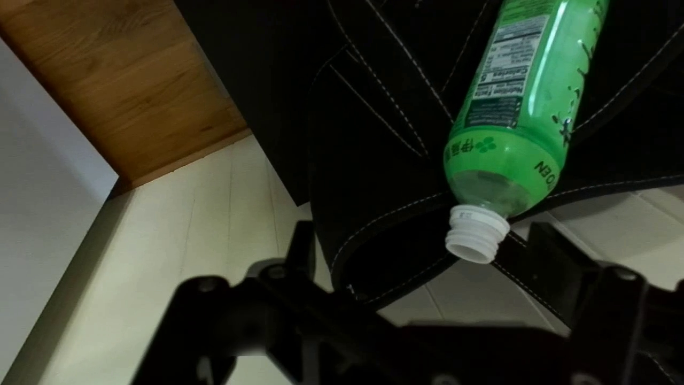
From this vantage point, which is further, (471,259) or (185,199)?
(185,199)

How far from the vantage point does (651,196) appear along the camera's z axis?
429mm

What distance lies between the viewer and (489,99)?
22.4 cm

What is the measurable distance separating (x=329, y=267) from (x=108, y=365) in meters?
0.432

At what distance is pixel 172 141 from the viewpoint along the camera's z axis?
0.961m

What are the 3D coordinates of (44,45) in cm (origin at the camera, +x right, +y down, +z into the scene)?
(-61.3, -30.5, 80.2)

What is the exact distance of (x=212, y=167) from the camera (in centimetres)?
91.3

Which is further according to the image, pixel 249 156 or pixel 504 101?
pixel 249 156

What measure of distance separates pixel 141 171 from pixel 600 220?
96.9cm

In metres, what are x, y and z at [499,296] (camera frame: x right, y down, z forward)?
(0.159, 0.105, 0.402)

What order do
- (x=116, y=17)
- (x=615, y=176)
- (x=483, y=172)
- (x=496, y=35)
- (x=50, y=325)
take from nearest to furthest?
(x=483, y=172)
(x=496, y=35)
(x=615, y=176)
(x=50, y=325)
(x=116, y=17)

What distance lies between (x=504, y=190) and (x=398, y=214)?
0.071m

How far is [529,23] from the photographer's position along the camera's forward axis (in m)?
0.239

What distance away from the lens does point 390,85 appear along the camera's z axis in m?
0.258

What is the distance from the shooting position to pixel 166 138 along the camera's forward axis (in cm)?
95.4

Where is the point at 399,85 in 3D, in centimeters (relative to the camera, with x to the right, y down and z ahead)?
(3.6, -7.2, 25.7)

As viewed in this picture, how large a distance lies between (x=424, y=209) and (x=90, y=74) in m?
0.886

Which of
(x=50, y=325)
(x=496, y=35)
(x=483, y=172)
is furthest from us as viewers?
(x=50, y=325)

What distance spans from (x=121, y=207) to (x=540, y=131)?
95.1 cm

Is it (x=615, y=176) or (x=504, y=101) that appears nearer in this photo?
(x=504, y=101)

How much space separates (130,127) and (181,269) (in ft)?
1.520

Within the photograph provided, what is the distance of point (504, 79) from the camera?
226 mm

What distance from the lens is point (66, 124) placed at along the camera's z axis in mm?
822
